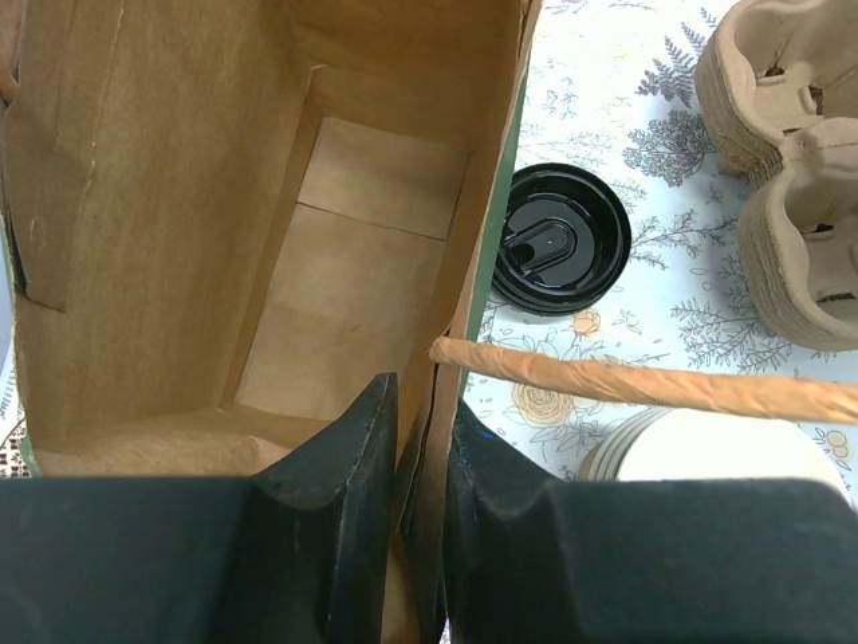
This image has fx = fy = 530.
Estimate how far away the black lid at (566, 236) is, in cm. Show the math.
Physical span ≈ 9.2 cm
Opposite edges: (551, 315), (580, 170)
Apparent span = √((580 - 551)² + (315 - 170)²) = 148 px
Depth = focal length × physical span / apparent span = 530 × 9.2 / 148 = 32.9 cm
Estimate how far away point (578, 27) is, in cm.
39.6
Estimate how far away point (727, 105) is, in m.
0.300
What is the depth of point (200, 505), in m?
0.032
